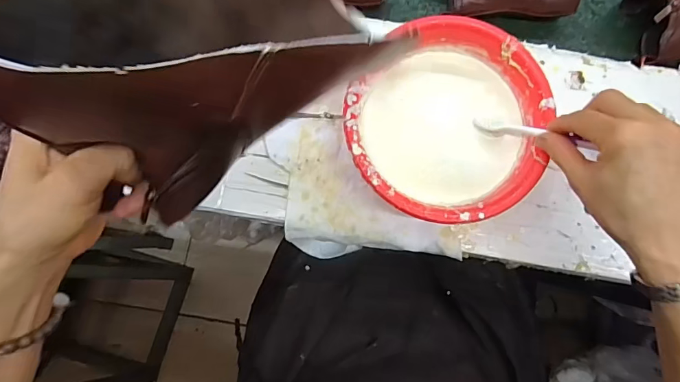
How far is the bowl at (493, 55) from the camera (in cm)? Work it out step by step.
Opposite edges: (341, 113), (556, 113)
True size ≈ 21.5 cm
Size in pixels = 556 − 341 = 215 px
Focal length ≈ 410 px
Depth = focal length × true size ÷ size in pixels = 410 × 21.5 ÷ 215 = 41.0 cm
